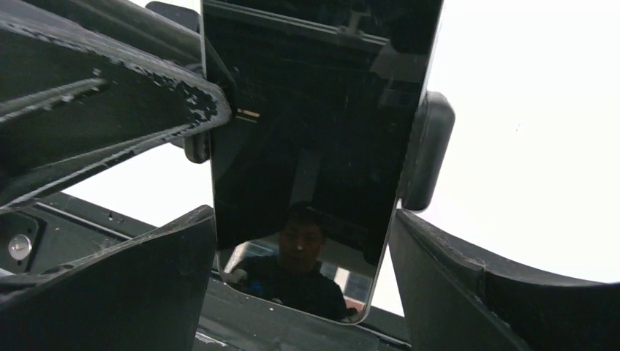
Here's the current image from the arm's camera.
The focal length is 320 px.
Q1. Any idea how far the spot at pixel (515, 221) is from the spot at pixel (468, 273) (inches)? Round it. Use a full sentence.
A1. The vector from the spot at pixel (515, 221) to the spot at pixel (468, 273) has a length of 11 inches.

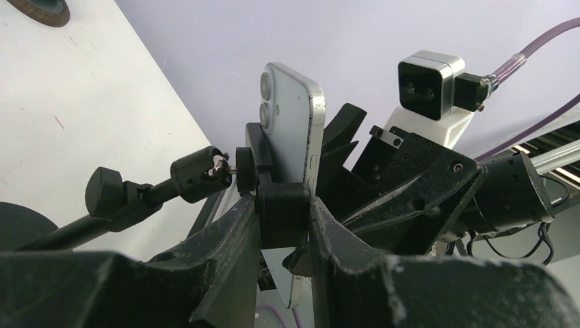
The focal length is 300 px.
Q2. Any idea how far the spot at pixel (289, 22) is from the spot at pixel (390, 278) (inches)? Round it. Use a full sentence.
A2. The vector from the spot at pixel (289, 22) to the spot at pixel (390, 278) has a length of 25 inches.

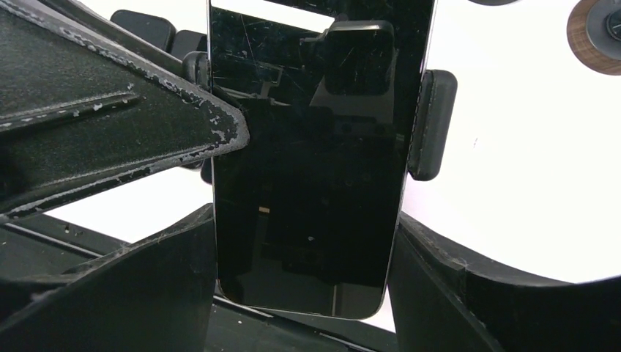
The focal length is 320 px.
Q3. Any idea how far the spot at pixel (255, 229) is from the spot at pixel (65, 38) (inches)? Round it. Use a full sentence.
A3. The vector from the spot at pixel (255, 229) to the spot at pixel (65, 38) has a length of 3 inches.

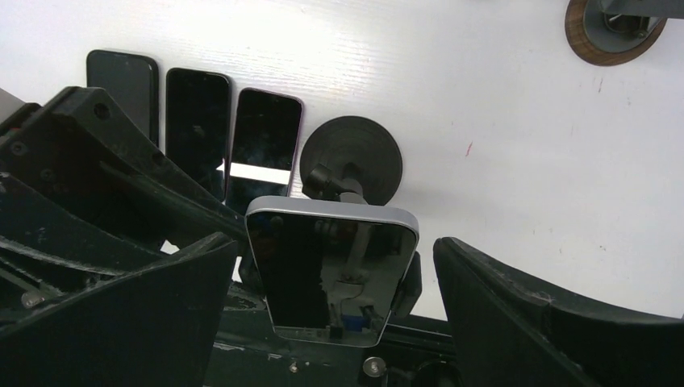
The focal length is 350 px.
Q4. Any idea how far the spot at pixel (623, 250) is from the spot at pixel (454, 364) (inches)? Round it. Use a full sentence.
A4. The vector from the spot at pixel (623, 250) to the spot at pixel (454, 364) has a length of 9 inches.

